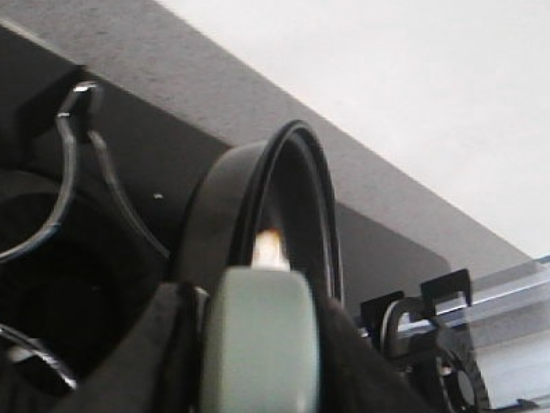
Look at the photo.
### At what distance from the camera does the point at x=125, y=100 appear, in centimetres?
43.9 cm

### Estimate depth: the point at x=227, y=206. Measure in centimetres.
18.8 cm

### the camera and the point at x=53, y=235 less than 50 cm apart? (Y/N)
Y

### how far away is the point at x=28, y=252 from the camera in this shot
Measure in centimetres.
29.9 cm

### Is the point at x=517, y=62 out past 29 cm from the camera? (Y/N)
Y

